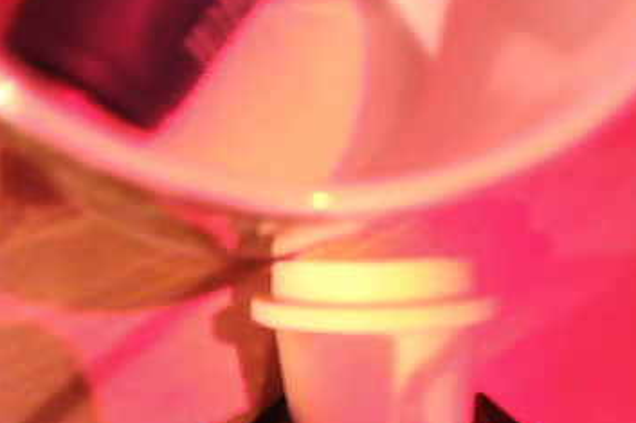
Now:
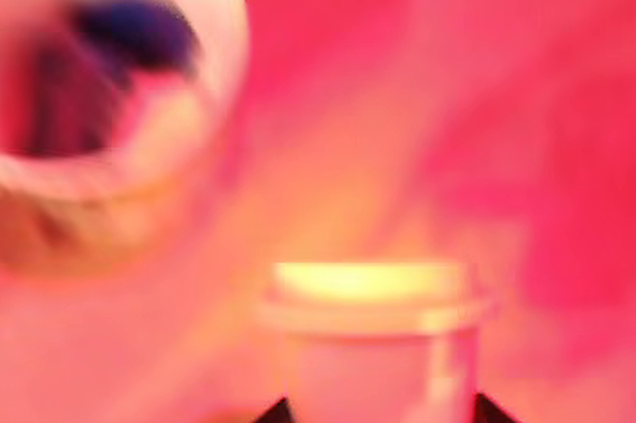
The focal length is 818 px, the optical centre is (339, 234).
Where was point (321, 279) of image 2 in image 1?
moved
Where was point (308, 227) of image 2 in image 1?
hidden
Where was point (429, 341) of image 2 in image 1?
moved
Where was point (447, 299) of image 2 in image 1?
moved
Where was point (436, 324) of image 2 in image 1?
moved
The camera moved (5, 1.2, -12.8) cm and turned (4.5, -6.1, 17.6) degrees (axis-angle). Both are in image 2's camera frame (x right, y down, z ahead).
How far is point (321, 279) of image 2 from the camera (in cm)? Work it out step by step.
Match in image 1: it moved, so can't triangulate
Estimated depth ≈ 10.6 cm
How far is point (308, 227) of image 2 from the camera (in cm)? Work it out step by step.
Match in image 1: hidden, so can't triangulate
Estimated depth ≈ 27.0 cm
